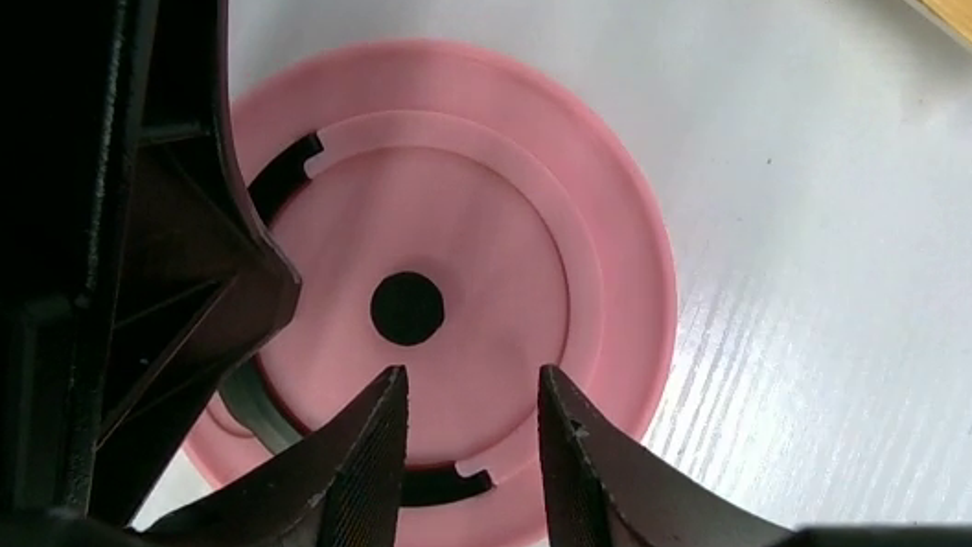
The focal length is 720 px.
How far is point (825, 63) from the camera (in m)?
0.179
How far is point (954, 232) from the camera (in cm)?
17.9
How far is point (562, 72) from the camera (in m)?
0.179
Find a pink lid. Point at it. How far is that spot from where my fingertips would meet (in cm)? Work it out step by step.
Where the fingertips would meet: pixel (467, 387), depth ~ 14.9 cm
Pink lid: pixel (475, 242), depth ~ 16.3 cm
Forward = object depth - fingertip depth = 16.3 - 14.9 = 1.4 cm
Right of the fingertips ~ 0.1 cm
Down from the fingertips ~ -3.1 cm
Straight-line distance = sqrt(forward**2 + right**2 + down**2) = sqrt(1.4**2 + 0.1**2 + (-3.1)**2) = 3.4 cm
